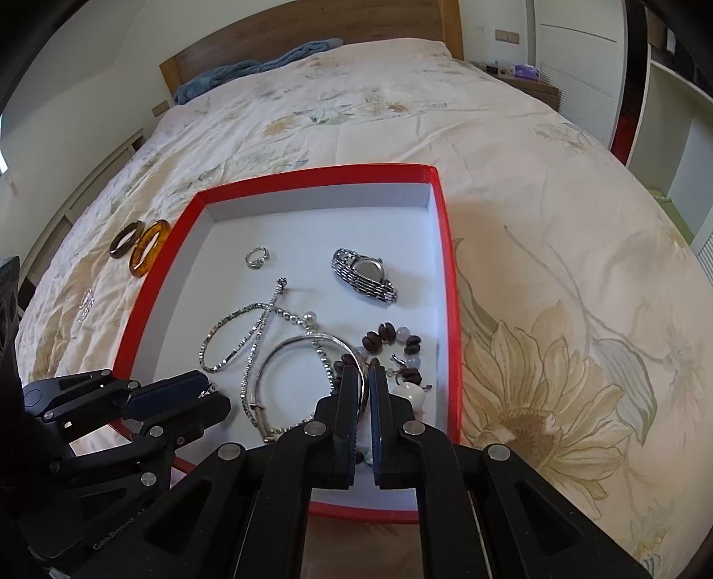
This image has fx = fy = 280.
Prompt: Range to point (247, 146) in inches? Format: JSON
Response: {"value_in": 14.0}

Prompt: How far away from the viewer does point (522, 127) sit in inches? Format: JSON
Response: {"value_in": 10.0}

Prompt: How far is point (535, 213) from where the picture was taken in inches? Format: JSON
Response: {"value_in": 6.7}

